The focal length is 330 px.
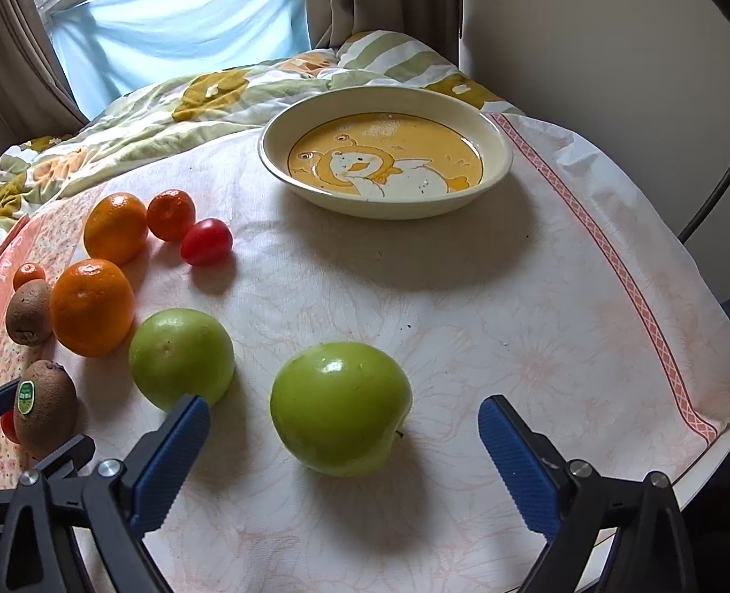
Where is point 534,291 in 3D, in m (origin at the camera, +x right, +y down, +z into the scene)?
(0.105, -0.004, 0.184)

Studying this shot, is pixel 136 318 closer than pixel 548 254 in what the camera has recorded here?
Yes

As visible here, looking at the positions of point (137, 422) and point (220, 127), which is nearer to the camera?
point (137, 422)

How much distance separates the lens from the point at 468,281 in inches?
7.41

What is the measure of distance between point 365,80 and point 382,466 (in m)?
0.832

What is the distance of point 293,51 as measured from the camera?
111.2 cm

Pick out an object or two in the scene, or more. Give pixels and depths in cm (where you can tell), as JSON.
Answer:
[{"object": "green apple", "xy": [341, 408], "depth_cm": 10.3}, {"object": "round table", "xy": [599, 560]}, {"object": "cream bowl", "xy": [495, 152], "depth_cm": 23.0}, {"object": "flowered quilt", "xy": [214, 101], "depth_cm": 70.7}]

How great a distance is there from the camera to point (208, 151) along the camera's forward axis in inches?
11.25

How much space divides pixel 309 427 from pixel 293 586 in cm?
8.1

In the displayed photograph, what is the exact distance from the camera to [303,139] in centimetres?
26.8

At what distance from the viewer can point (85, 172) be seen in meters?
0.609

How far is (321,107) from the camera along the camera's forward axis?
276mm

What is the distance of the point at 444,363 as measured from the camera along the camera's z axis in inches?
6.29

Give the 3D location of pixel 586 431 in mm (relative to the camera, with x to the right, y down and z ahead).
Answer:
(119, 70, 134)

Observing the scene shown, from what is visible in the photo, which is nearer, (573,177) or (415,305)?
(415,305)

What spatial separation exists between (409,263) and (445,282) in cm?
2.4

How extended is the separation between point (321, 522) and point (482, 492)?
0.238ft

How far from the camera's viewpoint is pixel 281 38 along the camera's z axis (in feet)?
3.444
